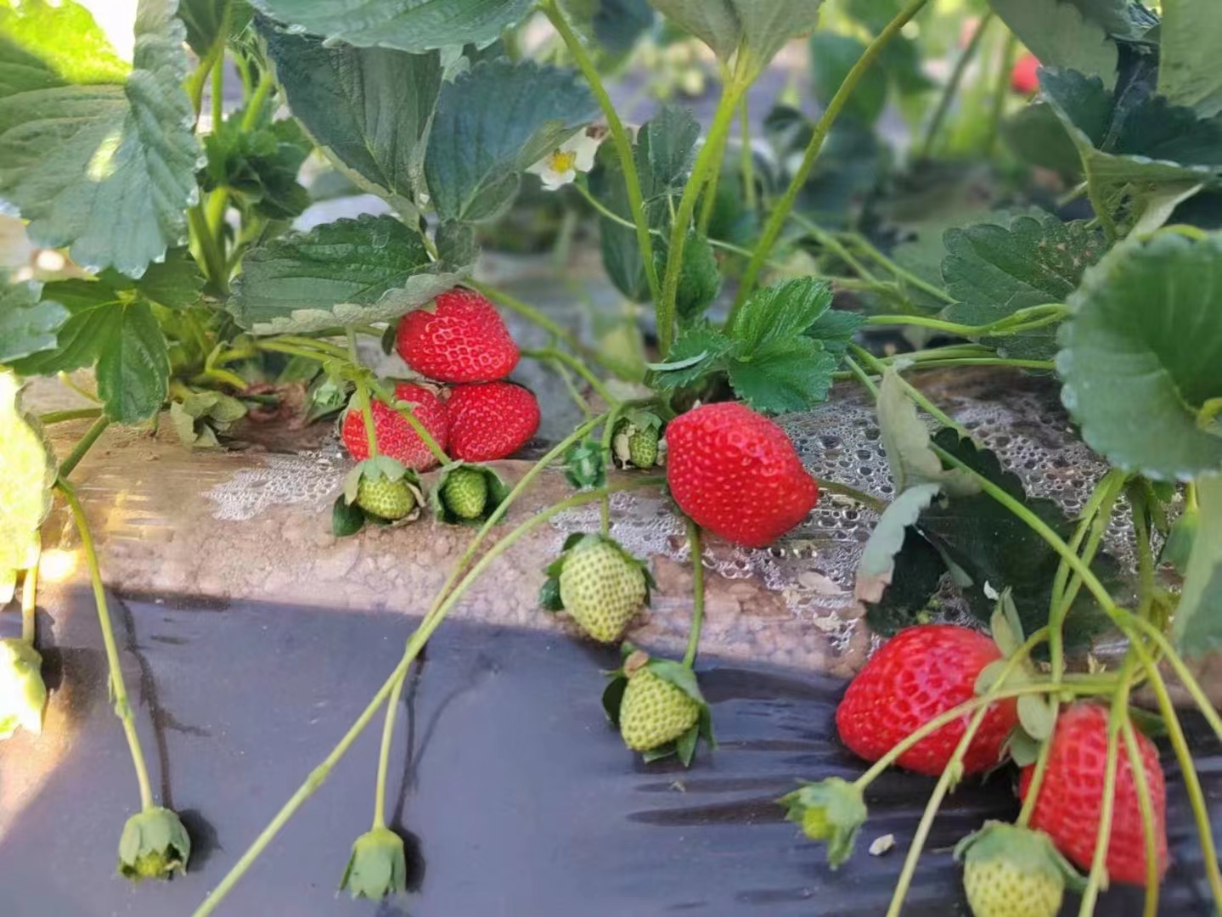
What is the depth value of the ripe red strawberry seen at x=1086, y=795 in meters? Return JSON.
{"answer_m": 0.305}

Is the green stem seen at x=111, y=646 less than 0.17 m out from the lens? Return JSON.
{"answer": false}

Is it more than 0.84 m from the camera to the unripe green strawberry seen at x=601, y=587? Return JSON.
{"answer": false}

